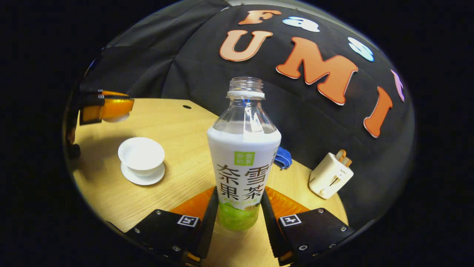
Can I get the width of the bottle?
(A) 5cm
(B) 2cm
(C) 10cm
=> A
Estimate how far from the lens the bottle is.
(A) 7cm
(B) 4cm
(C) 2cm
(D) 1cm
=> A
